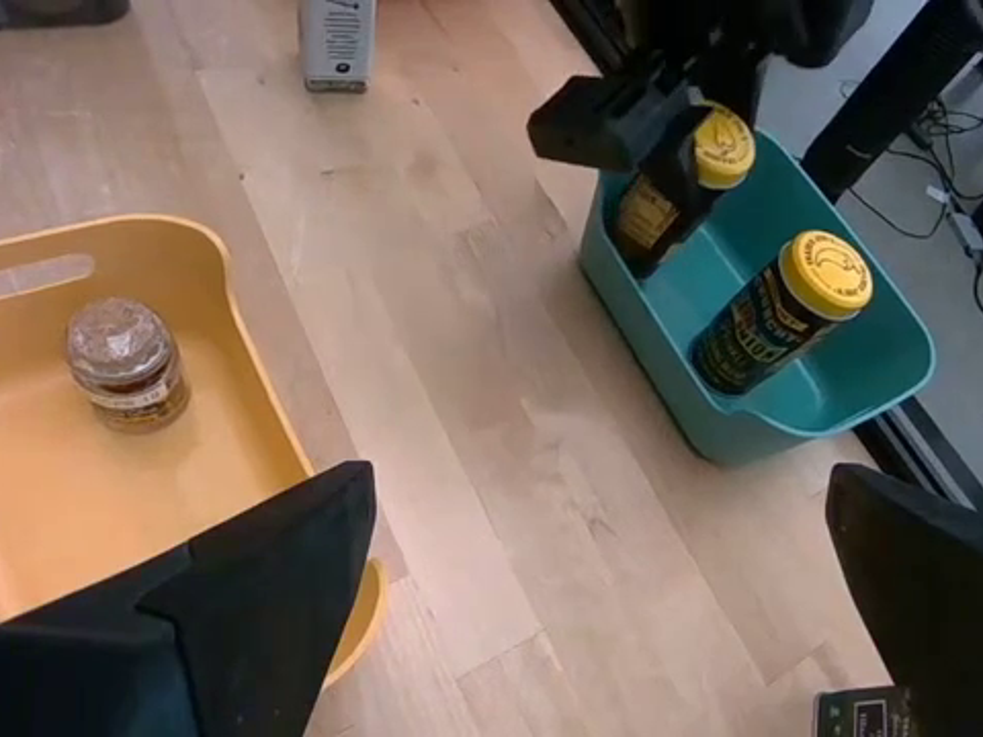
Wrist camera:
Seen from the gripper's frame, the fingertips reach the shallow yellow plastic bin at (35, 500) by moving 22.5cm to the left, 9.4cm down and 14.7cm forward.
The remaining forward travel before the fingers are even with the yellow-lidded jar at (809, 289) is 22.8cm.
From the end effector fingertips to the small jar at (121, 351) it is 23.5cm.
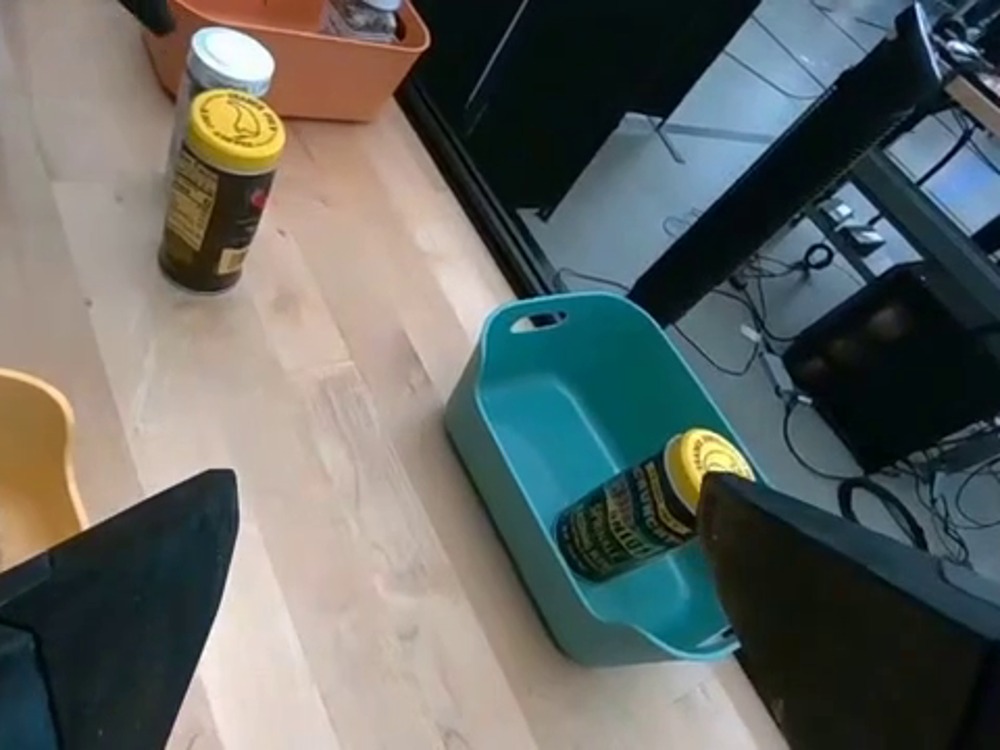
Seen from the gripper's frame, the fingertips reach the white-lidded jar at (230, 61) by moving 10.4cm to the left, 8.8cm up and 29.5cm forward.
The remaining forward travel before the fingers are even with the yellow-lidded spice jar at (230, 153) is 24.1cm.
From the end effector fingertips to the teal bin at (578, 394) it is 37.3cm.
